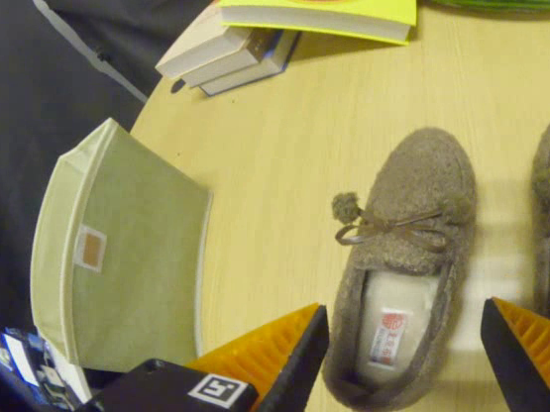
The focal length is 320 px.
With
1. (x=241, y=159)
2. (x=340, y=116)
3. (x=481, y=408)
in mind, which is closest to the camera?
(x=481, y=408)

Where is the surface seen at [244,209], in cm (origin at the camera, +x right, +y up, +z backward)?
(-3.6, -0.5, -36.8)

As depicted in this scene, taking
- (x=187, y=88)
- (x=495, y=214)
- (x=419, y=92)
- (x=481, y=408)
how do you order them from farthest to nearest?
(x=187, y=88)
(x=419, y=92)
(x=495, y=214)
(x=481, y=408)

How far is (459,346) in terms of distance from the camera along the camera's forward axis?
0.180 meters

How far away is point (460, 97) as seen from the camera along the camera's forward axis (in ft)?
0.889

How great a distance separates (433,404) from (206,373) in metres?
0.185

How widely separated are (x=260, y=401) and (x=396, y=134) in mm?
295

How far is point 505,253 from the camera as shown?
18.8cm

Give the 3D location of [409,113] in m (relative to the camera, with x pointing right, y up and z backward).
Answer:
(0.137, 0.112, -0.299)

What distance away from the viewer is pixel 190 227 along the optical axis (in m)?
0.385

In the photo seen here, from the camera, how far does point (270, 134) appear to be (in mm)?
410

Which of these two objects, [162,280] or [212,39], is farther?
[212,39]

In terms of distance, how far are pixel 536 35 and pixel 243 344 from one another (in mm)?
462

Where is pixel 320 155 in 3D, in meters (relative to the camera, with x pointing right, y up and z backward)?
(0.048, 0.062, -0.341)

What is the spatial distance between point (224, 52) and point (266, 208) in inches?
10.75

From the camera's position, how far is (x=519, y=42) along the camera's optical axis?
0.250 meters

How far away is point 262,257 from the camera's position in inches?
12.70

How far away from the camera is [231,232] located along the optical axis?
0.364m

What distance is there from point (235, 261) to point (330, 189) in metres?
0.136

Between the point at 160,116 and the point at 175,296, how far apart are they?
48.9 centimetres

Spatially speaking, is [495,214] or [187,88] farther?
[187,88]

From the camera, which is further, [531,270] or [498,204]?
[498,204]

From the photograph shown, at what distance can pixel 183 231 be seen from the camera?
0.375 m
